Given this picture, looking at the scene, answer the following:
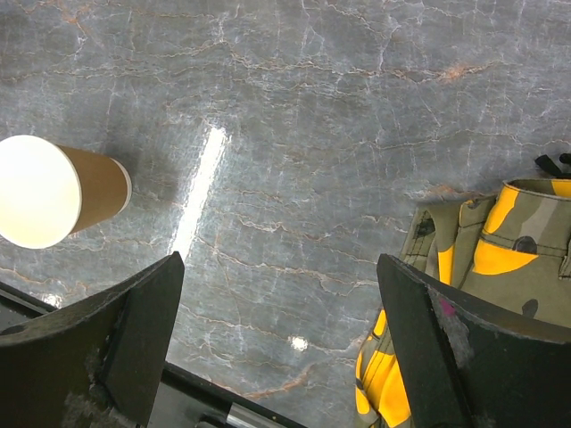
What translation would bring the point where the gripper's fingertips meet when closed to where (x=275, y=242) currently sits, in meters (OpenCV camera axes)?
(-0.006, 0.006, 0.190)

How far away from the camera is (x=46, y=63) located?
350mm

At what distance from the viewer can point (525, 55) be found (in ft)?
0.934

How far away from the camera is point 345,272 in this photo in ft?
1.090

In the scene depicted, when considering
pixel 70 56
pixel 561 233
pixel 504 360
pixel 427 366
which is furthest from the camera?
pixel 70 56

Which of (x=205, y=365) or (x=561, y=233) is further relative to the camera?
(x=205, y=365)

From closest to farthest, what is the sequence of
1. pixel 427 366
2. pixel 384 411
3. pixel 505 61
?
pixel 427 366 < pixel 505 61 < pixel 384 411

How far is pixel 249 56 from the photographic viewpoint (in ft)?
1.045

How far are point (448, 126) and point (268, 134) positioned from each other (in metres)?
0.158

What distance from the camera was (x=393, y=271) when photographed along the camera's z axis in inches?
5.13

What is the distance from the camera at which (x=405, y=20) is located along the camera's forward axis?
0.967 feet

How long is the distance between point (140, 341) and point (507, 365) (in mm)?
96

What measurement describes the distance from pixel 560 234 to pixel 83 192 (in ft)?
1.176

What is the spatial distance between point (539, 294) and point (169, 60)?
376 mm

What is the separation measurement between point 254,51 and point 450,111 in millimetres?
181

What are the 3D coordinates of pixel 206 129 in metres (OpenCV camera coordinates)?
(-0.074, -0.082, 0.334)

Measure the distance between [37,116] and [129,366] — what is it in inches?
14.43

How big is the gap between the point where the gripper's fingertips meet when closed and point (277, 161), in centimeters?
19.2

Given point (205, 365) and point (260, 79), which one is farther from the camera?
point (205, 365)

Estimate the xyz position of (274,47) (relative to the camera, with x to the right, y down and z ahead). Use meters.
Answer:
(-0.009, -0.151, 0.314)

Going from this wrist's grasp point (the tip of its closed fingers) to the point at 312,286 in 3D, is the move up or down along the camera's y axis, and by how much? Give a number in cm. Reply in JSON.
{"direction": "down", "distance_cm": 4.9}

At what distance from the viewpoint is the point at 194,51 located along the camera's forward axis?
0.326m

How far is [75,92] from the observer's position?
34.9 cm

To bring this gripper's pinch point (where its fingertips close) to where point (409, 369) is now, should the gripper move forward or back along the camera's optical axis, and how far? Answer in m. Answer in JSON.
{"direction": "back", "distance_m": 0.033}

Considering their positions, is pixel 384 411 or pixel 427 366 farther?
pixel 384 411

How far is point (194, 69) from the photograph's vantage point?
1.076 feet

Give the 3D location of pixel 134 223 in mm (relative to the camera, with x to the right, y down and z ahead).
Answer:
(-154, 9, 359)
